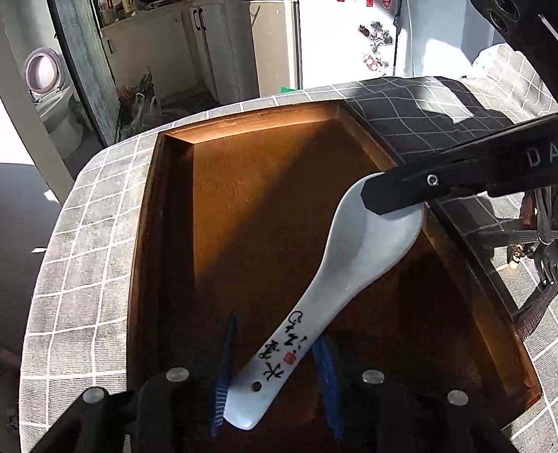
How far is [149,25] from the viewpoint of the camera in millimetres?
1395

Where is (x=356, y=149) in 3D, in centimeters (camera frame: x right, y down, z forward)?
(6.3, -6.4, 22.5)

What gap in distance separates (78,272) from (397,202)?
0.210 meters

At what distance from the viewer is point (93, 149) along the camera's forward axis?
1.527 meters

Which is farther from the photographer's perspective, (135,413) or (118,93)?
(118,93)

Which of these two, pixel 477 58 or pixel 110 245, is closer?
pixel 110 245

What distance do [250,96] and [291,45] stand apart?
481 millimetres

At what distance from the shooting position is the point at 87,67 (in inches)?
38.57

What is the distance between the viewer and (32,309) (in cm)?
15.2

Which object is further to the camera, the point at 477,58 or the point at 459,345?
the point at 477,58

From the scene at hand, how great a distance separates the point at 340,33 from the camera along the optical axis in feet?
2.305

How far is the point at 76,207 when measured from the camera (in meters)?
0.225

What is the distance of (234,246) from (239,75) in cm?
113.4

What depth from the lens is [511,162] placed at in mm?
67

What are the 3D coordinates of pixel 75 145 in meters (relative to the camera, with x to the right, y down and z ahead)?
(-1.346, -0.565, 1.527)

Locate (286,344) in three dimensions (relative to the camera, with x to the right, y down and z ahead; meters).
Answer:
(0.003, 0.043, 0.100)

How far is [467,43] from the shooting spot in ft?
1.939

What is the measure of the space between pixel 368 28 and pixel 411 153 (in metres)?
0.747

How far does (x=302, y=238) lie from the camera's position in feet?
0.545

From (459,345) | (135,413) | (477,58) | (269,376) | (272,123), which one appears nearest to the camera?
(135,413)

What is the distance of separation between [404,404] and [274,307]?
8.5cm

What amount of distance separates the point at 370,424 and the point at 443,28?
0.985 metres

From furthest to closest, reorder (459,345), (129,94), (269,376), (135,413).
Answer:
1. (129,94)
2. (459,345)
3. (269,376)
4. (135,413)
